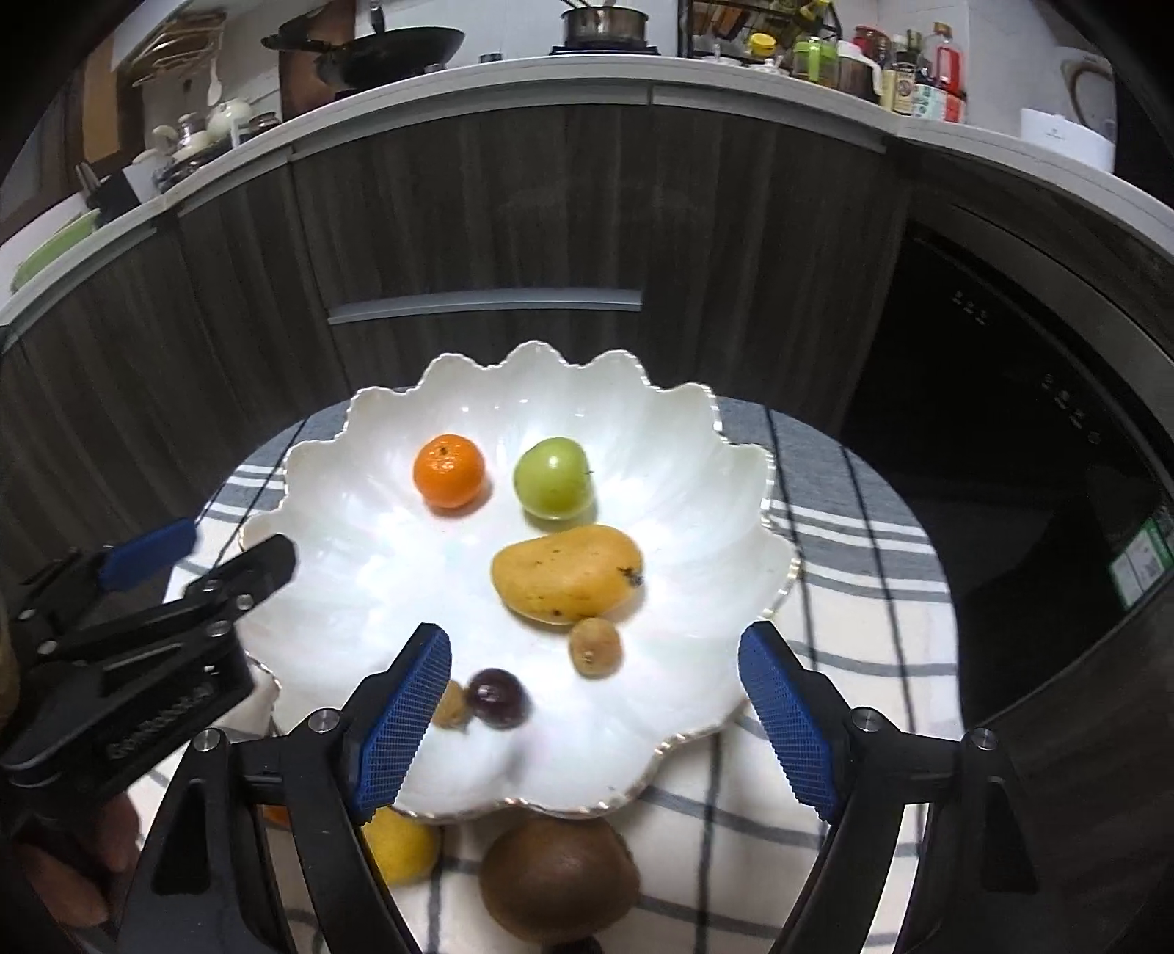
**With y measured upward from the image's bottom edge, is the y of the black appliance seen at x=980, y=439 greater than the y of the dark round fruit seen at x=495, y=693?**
Yes.

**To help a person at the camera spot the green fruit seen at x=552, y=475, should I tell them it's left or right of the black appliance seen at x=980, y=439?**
Left.

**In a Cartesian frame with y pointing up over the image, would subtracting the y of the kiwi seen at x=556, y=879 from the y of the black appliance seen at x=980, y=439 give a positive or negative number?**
Positive.

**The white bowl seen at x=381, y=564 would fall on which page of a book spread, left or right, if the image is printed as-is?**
Left.

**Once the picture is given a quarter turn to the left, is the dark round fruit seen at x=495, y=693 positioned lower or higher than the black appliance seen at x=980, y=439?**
Lower.

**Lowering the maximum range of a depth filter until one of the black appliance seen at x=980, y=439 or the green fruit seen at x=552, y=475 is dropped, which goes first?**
The black appliance.

